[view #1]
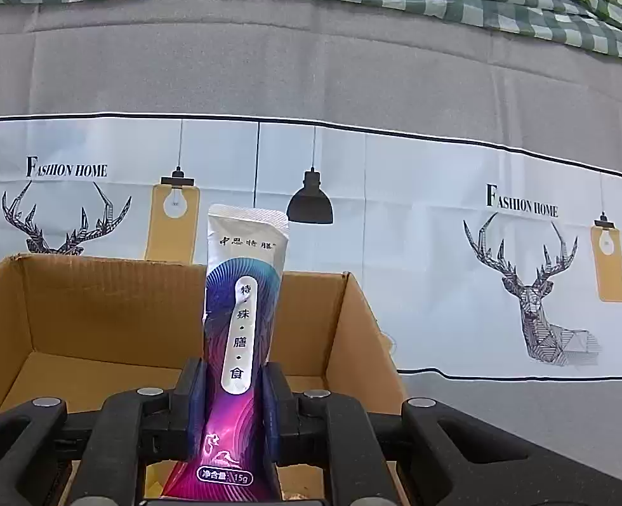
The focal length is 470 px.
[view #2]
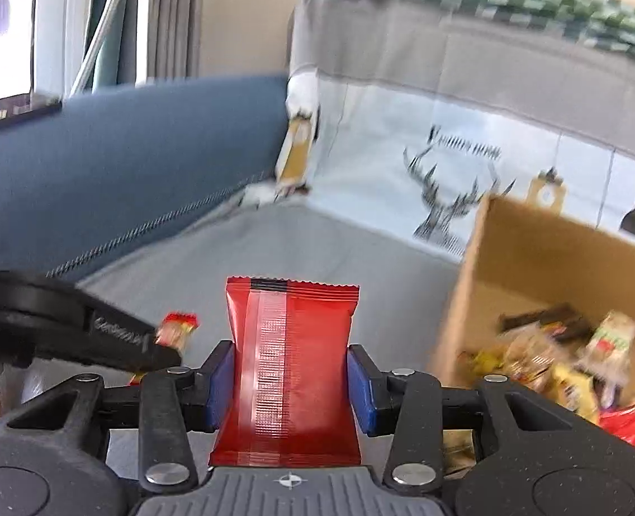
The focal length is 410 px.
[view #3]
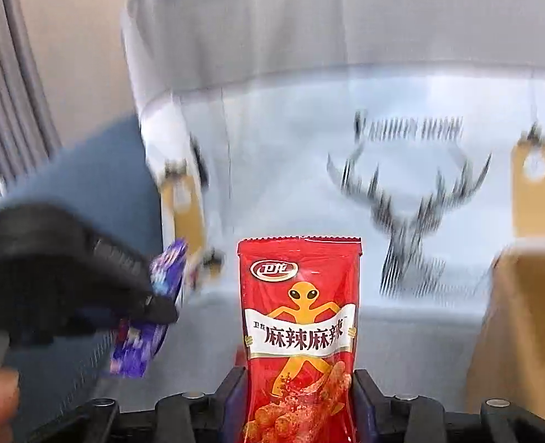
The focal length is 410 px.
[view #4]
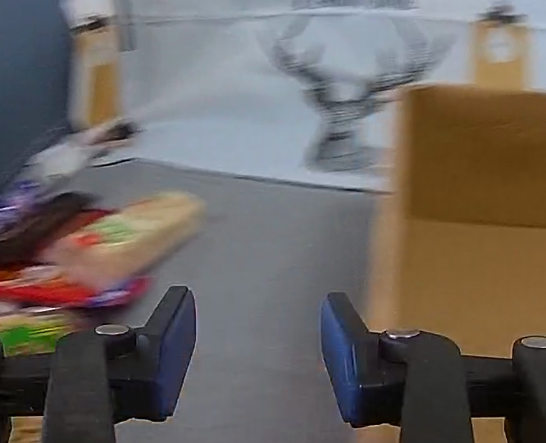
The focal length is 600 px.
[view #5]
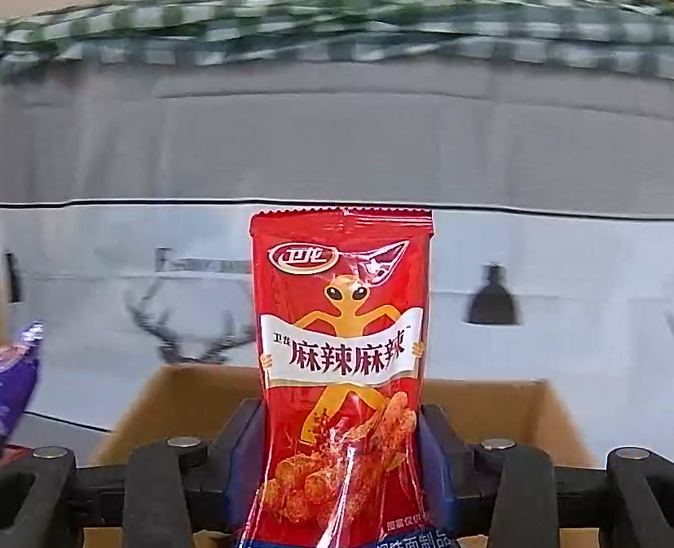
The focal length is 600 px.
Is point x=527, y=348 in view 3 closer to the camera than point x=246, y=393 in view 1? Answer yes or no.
no
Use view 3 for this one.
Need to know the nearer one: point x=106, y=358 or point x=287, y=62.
point x=106, y=358
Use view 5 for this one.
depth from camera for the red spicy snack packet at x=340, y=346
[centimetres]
13.4
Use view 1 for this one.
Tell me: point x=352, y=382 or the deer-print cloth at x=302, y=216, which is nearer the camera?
point x=352, y=382
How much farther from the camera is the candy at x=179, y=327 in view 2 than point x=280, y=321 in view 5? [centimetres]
13.1
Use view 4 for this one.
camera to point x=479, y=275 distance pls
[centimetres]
37.6
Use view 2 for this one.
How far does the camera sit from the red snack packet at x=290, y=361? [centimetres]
13.2
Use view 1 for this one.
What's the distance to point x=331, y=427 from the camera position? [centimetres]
8.3
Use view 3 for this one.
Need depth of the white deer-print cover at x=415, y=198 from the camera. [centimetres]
44.9
